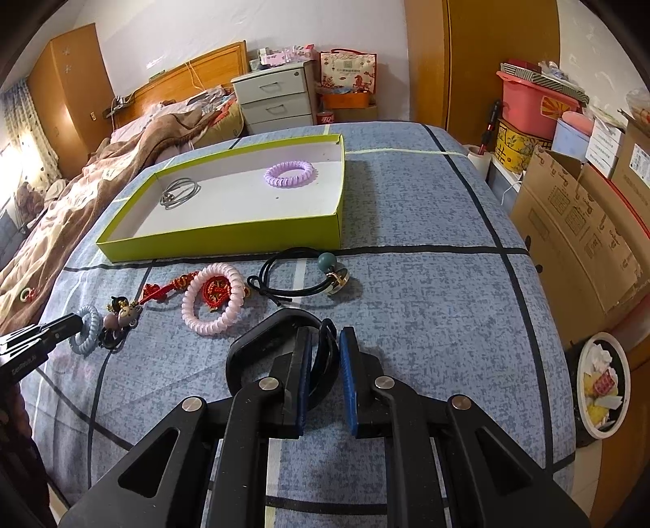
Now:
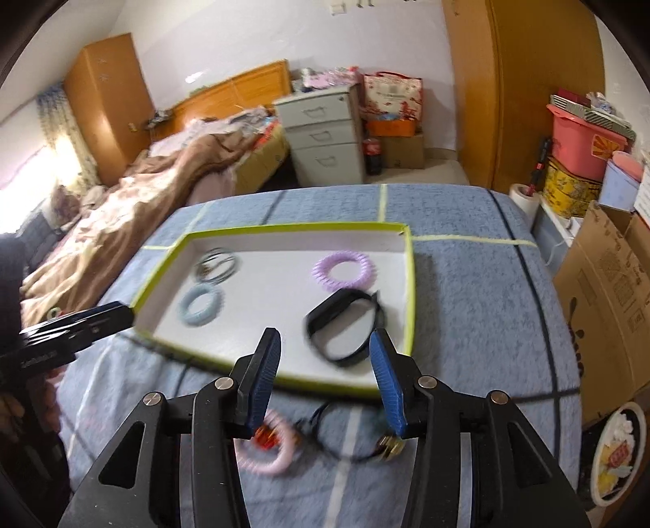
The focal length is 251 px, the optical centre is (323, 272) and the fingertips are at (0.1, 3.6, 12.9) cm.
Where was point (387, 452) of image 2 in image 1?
[334, 284]
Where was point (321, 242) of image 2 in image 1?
[271, 159]
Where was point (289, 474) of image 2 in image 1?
[240, 330]
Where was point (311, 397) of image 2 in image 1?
[261, 257]
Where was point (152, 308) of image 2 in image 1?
[122, 233]
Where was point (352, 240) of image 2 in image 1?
[297, 153]
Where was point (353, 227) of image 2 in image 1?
[298, 142]
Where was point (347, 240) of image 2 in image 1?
[293, 153]
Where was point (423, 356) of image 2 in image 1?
[359, 219]
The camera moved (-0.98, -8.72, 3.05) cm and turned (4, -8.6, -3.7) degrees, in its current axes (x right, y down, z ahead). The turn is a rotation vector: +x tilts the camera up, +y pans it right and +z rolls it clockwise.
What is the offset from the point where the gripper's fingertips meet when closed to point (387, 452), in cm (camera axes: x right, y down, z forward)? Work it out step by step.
Same point in image 1: (334, 284)
Lens distortion: too large to triangulate
Depth by eye ≈ 11.7 cm
Right of the camera ≈ 3.8 cm
Down from the camera ≈ 10.6 cm
Offset = (right, down, depth) - fingertips = (3.8, 10.6, 11.7) - (0.1, 3.6, 12.9) = (3.7, 7.0, -1.2) cm
Would the fingertips close on that exact spot? no
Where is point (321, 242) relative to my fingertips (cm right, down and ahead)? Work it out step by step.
Same point in image 1: (271, 159)
Lens distortion: too large to triangulate
Depth by eye ≈ 25.6 cm
Right of the camera = (x - centre x) · depth / focal length = (321 - 323) · 25.6 / 251 = -0.2 cm
Down from the camera = (y - centre y) · depth / focal length = (242 - 272) · 25.6 / 251 = -3.1 cm
Offset = (right, down, depth) - fingertips = (-0.2, -3.1, 25.6) - (0.1, 3.6, 12.9) = (-0.3, -6.7, 12.7) cm
Would the fingertips close on that exact spot? no
